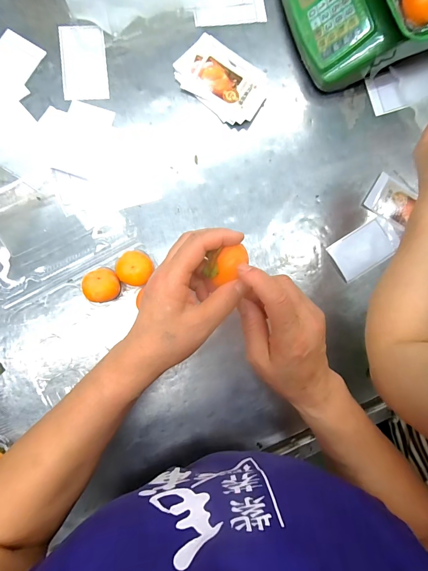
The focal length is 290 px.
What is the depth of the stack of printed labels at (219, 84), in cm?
48.4
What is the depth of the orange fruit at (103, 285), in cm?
42.7
